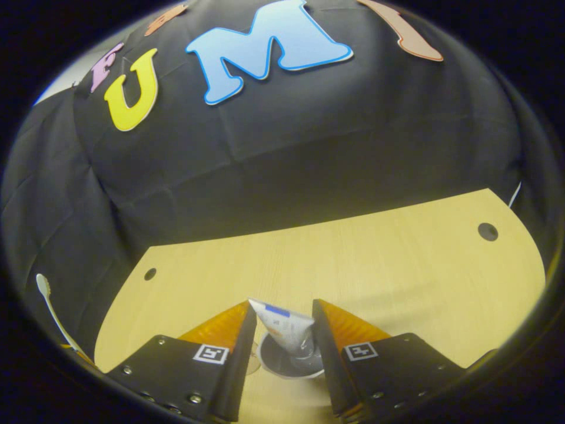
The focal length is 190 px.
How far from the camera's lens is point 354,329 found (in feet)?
0.282

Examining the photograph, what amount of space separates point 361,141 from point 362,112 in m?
0.066

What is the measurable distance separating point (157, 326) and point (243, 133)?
1.612ft

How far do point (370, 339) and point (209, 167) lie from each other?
478 mm

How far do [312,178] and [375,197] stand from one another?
0.479 ft

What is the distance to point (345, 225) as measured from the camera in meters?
0.378

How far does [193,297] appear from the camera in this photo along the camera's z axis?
31.3 centimetres

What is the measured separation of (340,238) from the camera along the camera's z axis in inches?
13.76

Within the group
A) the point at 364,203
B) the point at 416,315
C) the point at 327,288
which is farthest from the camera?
the point at 364,203

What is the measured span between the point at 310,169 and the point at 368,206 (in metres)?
0.158

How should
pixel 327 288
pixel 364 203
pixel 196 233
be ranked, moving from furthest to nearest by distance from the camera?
pixel 196 233, pixel 364 203, pixel 327 288

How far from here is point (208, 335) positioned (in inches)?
3.12

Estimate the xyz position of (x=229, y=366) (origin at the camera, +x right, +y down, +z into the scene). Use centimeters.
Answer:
(-2.2, 7.3, 5.3)

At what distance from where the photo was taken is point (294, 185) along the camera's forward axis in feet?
1.361

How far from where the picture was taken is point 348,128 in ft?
1.071

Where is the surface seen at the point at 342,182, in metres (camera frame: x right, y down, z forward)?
(0.125, -0.072, 0.387)

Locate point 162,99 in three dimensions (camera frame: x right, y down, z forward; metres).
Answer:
(-0.308, -0.349, 0.354)

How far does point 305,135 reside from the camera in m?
0.354

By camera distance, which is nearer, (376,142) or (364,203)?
(376,142)

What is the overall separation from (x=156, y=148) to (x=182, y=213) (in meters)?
0.232

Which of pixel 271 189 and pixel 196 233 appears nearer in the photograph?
pixel 271 189

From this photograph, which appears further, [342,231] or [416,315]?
[342,231]

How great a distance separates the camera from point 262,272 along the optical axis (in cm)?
33.1
